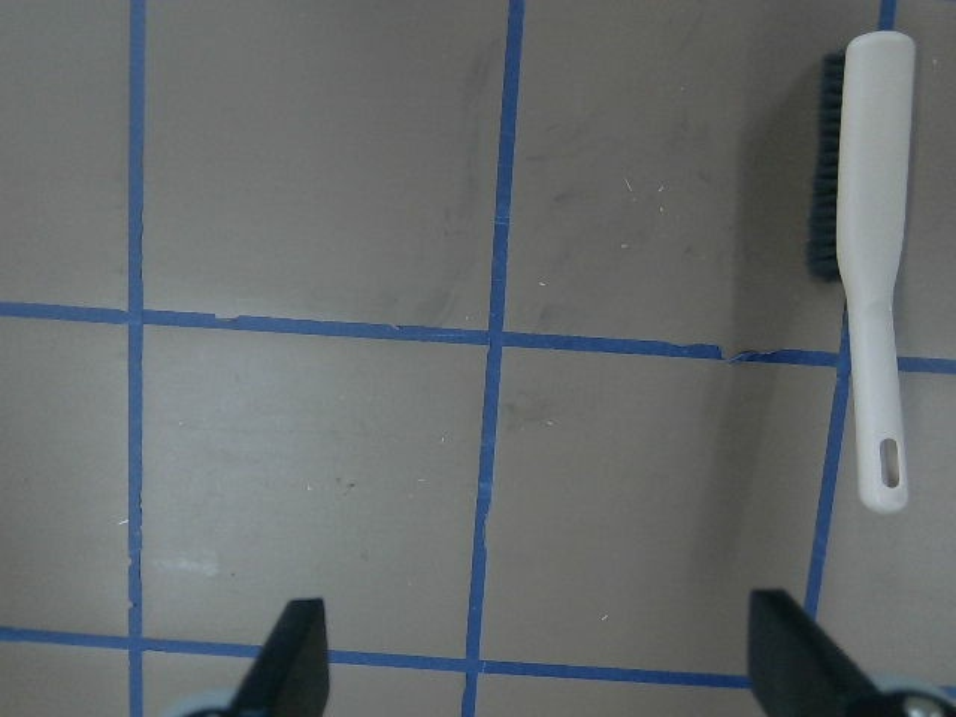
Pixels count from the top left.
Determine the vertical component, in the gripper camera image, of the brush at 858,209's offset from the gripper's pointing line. 12.0 centimetres up
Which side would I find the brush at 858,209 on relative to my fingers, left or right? right
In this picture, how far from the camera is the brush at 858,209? 40.2 centimetres
